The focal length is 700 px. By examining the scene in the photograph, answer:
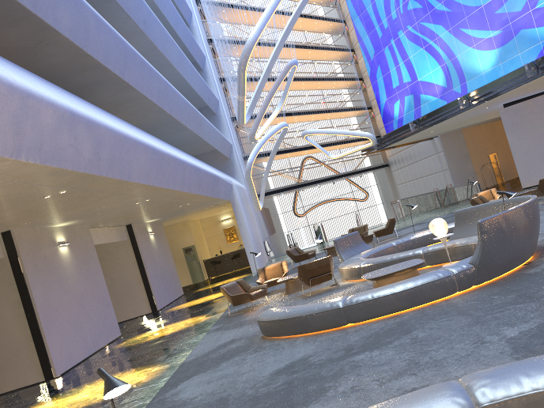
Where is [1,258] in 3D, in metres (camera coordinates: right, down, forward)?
(-5.97, 1.20, 15.84)

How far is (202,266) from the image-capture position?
128 feet

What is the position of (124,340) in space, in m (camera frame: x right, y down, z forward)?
(-4.04, 3.75, 19.45)

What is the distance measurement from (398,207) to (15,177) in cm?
5461

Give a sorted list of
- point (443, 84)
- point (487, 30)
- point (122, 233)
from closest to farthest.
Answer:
point (122, 233) < point (487, 30) < point (443, 84)

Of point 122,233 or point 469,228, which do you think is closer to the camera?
point 469,228

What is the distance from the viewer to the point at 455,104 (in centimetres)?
3031

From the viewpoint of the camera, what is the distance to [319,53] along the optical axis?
56.8 m

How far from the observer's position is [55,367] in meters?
15.8

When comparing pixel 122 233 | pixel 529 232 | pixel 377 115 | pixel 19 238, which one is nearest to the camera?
pixel 529 232

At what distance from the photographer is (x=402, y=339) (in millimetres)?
8656

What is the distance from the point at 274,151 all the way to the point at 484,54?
11.2m

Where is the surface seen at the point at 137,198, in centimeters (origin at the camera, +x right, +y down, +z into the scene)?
(-331, -15, 1756)

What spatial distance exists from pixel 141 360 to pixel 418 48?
2555 cm

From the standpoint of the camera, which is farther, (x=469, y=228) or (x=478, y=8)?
(x=478, y=8)

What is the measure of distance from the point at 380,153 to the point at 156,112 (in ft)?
122

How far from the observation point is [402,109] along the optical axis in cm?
3842

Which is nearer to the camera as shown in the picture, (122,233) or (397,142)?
(122,233)

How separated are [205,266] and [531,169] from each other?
17.9 meters

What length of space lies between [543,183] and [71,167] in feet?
52.6

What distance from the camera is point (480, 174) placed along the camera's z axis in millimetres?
45802

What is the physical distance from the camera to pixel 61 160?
9.87 m

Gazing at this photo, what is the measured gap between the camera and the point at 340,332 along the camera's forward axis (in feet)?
34.3
